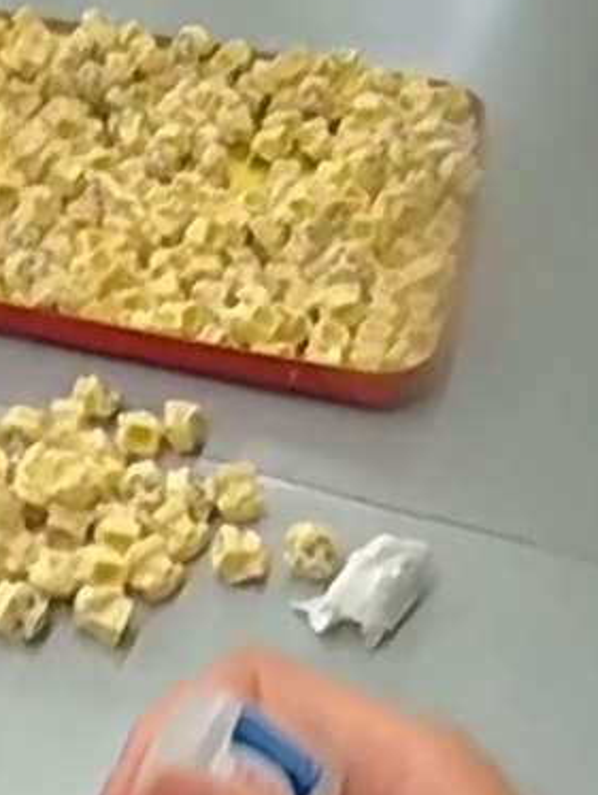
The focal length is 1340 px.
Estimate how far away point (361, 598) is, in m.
0.358
